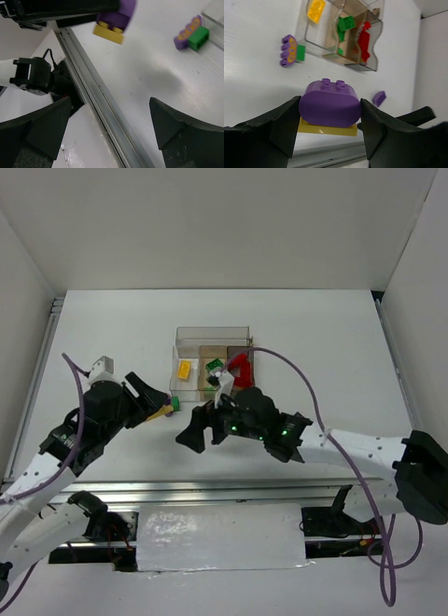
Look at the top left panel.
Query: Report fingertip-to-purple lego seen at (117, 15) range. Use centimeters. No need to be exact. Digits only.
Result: 9
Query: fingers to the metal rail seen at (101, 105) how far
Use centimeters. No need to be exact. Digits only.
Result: 22
